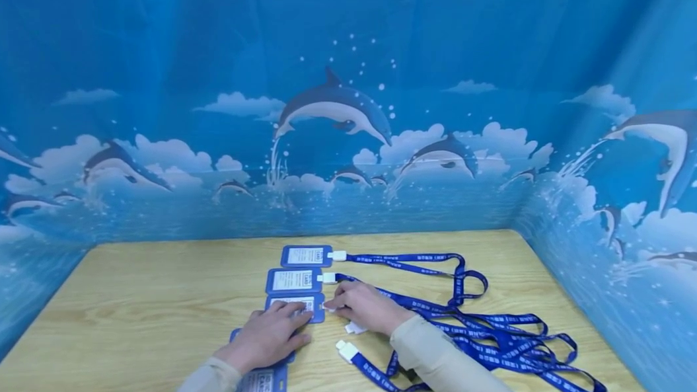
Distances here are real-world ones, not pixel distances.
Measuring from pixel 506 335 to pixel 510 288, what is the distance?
120 mm

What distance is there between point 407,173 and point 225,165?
0.338 m

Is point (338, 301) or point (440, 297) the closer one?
point (338, 301)

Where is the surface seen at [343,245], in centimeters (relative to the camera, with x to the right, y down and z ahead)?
(-1.2, 12.8, 71.7)

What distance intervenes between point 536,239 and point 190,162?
755mm

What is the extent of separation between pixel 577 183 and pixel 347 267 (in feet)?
1.628

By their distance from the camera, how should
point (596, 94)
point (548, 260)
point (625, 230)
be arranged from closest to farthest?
point (625, 230) < point (596, 94) < point (548, 260)

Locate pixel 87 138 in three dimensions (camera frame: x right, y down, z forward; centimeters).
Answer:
(-42.3, -10.2, 51.0)

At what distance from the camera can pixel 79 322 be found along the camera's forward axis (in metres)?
0.535

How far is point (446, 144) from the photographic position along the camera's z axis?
58.0 centimetres

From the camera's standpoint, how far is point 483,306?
23.32 inches

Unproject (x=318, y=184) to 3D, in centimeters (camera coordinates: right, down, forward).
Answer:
(-5.9, -2.4, 62.0)

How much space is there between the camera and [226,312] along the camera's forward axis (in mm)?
568

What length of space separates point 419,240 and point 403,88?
40.0 centimetres

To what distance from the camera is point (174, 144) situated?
521 mm

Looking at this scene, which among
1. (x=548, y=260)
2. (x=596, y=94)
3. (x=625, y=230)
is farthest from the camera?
(x=548, y=260)

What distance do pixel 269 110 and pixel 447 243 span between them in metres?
0.509

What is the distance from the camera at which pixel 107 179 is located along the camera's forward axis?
58.1cm

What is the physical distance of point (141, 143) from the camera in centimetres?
51.4

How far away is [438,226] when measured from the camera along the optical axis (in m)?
0.764

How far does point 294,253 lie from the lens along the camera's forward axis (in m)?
0.693

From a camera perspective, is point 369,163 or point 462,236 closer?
point 369,163
